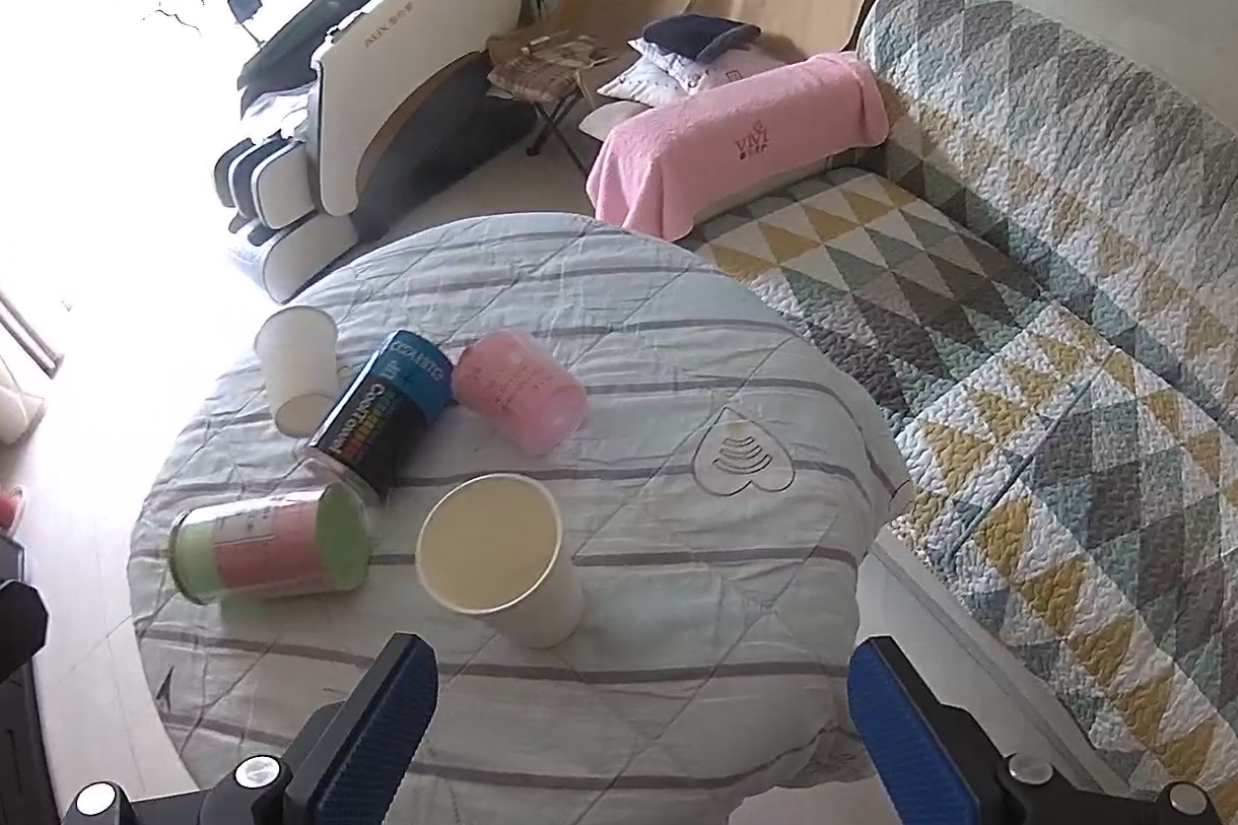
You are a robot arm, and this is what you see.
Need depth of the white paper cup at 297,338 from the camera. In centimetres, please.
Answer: Close to 42.4 centimetres.
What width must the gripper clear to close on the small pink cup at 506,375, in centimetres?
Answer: Something like 5.8 centimetres.
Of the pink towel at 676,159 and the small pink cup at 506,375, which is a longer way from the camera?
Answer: The pink towel is farther.
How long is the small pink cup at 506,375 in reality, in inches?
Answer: It's about 3.4 inches long.
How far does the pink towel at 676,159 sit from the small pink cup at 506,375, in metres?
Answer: I'd say 0.704 metres.
